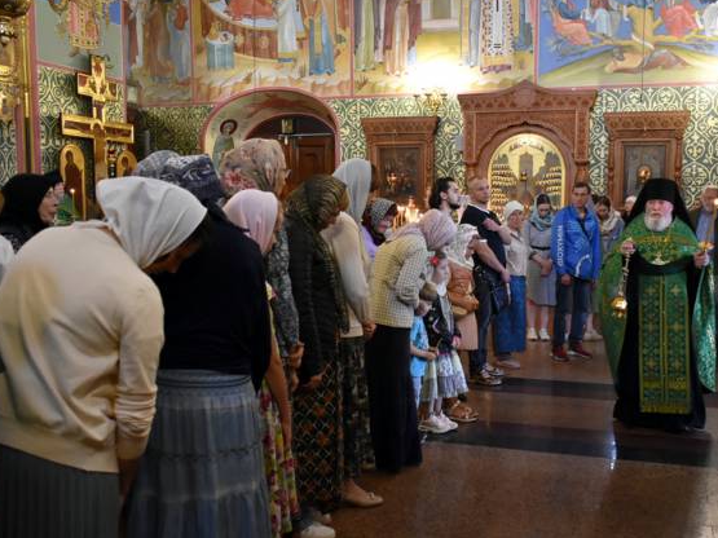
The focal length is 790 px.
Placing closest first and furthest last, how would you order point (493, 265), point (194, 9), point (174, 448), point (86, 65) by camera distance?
point (174, 448) < point (493, 265) < point (86, 65) < point (194, 9)

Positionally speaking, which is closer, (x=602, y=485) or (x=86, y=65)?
(x=602, y=485)

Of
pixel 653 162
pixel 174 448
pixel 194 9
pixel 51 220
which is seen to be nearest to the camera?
pixel 174 448

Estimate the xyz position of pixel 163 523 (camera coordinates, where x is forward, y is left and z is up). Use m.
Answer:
(2.41, 0.59, -0.77)

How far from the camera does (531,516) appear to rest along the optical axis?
4109 millimetres

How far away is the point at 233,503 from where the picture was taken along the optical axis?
2.44m

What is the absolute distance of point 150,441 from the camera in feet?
8.01

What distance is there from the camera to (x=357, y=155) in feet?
42.8

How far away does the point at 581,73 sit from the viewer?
11.8 m

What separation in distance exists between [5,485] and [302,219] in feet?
6.26

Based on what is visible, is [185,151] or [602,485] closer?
[602,485]

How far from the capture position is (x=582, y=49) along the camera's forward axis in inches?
464

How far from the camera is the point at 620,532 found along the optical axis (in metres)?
3.89

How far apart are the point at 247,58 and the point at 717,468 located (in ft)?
35.2

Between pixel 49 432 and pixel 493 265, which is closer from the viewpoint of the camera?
pixel 49 432

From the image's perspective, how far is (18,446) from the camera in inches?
79.6

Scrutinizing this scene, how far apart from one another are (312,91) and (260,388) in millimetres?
10882

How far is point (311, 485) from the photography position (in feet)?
12.6

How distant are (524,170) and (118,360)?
10.7 metres

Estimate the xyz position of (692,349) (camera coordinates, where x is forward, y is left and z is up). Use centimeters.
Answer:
(565, -243, -59)

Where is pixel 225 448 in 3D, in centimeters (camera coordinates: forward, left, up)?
(243, 41, -55)

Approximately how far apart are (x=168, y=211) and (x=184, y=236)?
78 mm

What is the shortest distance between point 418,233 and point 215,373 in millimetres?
2485
